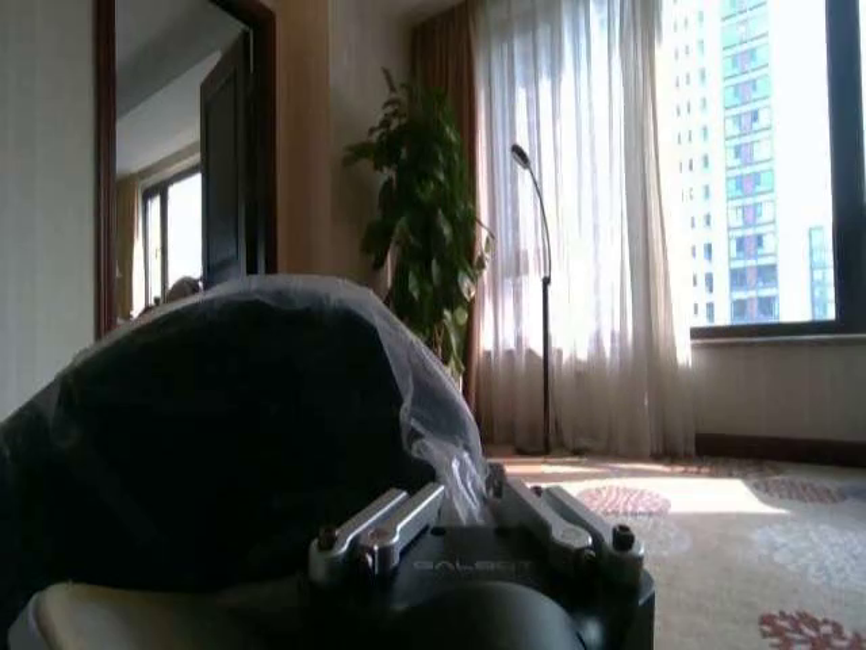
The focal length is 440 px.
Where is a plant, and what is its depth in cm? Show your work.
Position in the image: (425, 222)
Opposite edges: (362, 241), (474, 207)
Span in pixels = √((474 − 362)² + (241 − 207)²) = 117 px
True span ≈ 63.4 cm
Distance = focal length × true span / span in pixels = 440 × 63.4 / 117 = 238.4 cm
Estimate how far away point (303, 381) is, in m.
0.218
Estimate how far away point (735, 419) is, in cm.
231.3
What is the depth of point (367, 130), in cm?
277.9
